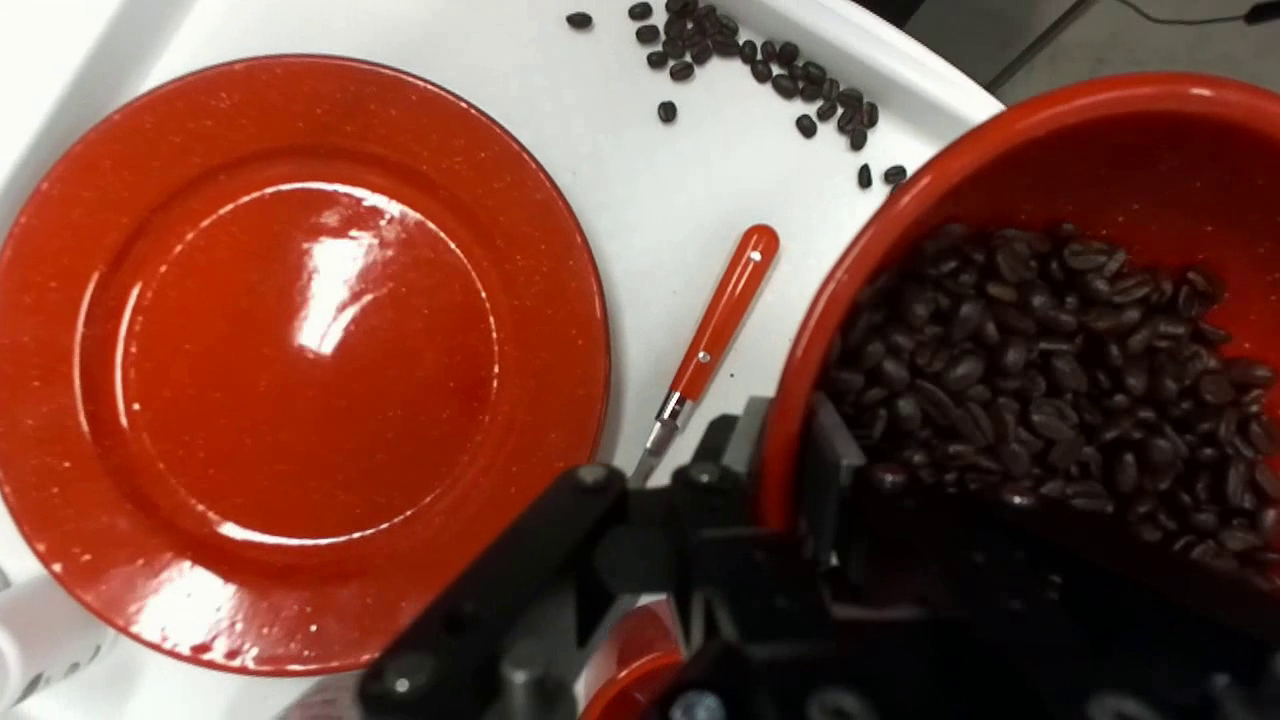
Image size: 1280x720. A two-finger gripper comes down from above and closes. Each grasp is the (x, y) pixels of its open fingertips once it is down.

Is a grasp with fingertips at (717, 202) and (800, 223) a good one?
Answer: No

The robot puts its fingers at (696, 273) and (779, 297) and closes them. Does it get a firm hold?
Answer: Yes

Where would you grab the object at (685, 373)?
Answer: [[671, 318], [747, 357]]

